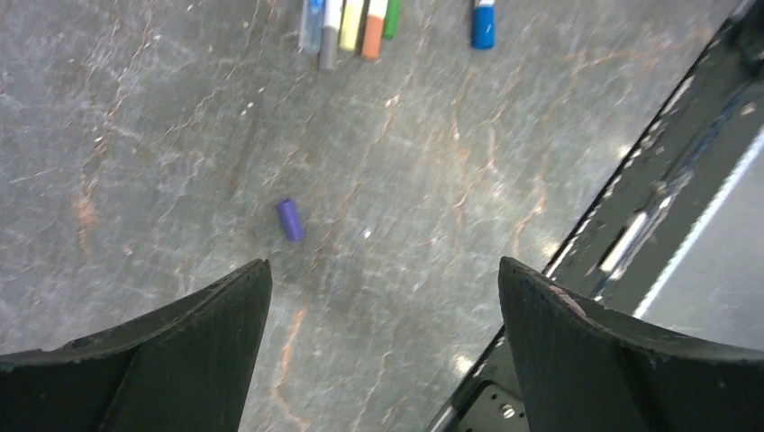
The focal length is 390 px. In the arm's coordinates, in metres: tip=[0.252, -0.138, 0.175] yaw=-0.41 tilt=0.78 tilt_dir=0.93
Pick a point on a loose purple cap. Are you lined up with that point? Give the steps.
Loose purple cap: pixel (290, 220)
Where the gripper would land if it went straight down: (338, 215)
Offset right in the picture ≈ -0.037 m
Offset up in the picture ≈ -0.002 m
Picture right, in the arm's axes = (cos(yaw), sin(yaw)) = (cos(-0.41), sin(-0.41)) = (0.917, -0.399)
Picture up, in the arm's axes = (-sin(yaw), cos(yaw)) = (0.399, 0.917)
Move = offset right × picture right + offset up × picture up = -0.037 × (0.917, -0.399) + (-0.002) × (0.399, 0.917) = (-0.035, 0.013) m
New position = tip + move = (0.252, -0.138) + (-0.035, 0.013) = (0.217, -0.125) m
Distance to move = √((-0.035)² + 0.013²) = 0.037 m
Lined up (within 0.02 m)? 0.037 ≥ 0.02, so no
